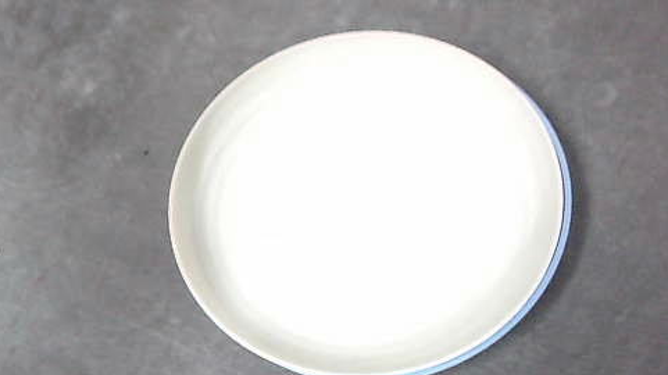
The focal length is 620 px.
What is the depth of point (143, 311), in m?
0.378
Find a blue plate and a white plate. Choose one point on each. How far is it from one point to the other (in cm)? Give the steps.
Blue plate: pixel (558, 221), depth ≈ 30.7 cm
White plate: pixel (367, 202), depth ≈ 35.8 cm
Offset across the image ≈ 8.5 cm
Depth offset = 35.8 - 30.7 = 5.1 cm
Total distance = sqrt(offset across the image^2 + depth offset^2) = sqrt(8.5^2 + 5.1^2) = 9.9 cm
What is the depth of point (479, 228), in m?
0.334
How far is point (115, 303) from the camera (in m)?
0.385
